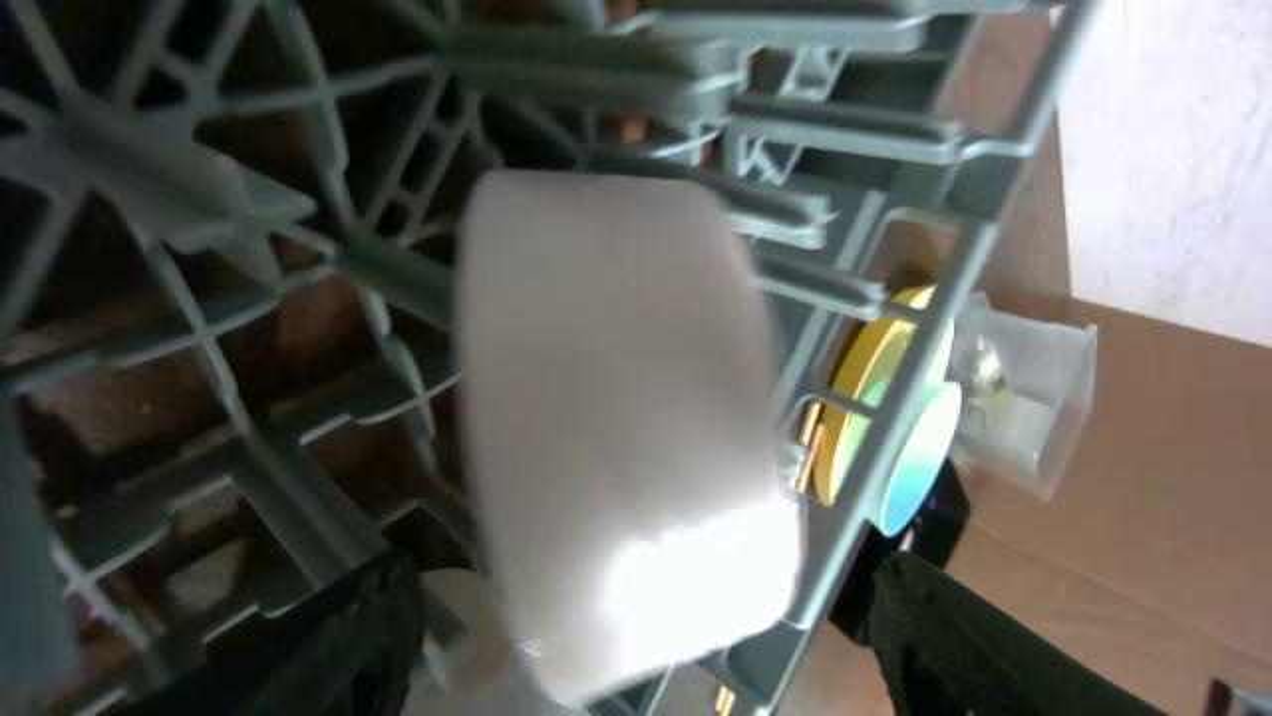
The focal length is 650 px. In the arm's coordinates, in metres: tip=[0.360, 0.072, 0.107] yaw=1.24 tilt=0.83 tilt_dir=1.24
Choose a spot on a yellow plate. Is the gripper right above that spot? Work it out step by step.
Yellow plate: pixel (877, 351)
Going straight down, the gripper lands at: (593, 557)
Offset right in the picture ≈ 0.331 m
Offset up in the picture ≈ -0.106 m, ignoring height (the point only appears above the landing spot because of the viewpoint)
Picture right, in the arm's axes = (cos(yaw), sin(yaw)) = (cos(1.24), sin(1.24)) = (0.325, 0.946)
Picture up, in the arm's axes = (-sin(yaw), cos(yaw)) = (-0.946, 0.325)
Move = offset right * picture right + offset up * picture up = 0.331 * (0.325, 0.946) + (-0.106) * (-0.946, 0.325) = (0.208, 0.279) m
Target = tip + move = (0.360, 0.072) + (0.208, 0.279) = (0.568, 0.351) m
Distance to move = sqrt(0.208^2 + 0.279^2) = 0.348 m
Lined up (within 0.02 m)? 0.348 >= 0.02, so no
